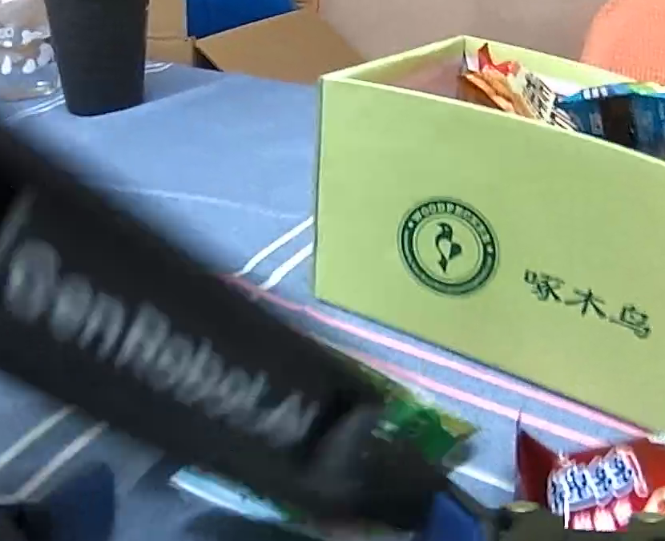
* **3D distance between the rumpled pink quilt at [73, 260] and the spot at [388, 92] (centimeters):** Can't see any rumpled pink quilt.
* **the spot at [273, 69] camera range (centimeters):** 65.1
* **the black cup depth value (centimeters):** 39.6
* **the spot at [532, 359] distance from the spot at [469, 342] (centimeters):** 2.4
